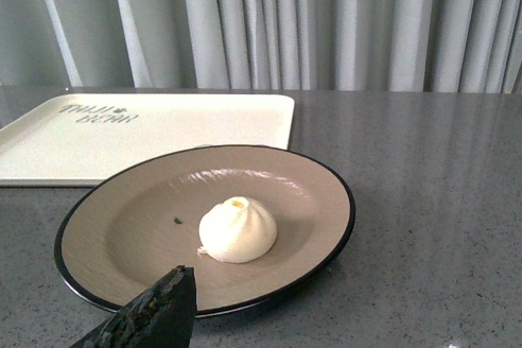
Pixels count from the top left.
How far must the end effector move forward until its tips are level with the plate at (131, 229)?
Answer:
19.8 cm
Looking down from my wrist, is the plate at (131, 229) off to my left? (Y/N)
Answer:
Y
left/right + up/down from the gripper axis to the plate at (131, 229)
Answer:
16.4 cm to the left / 13.1 cm down
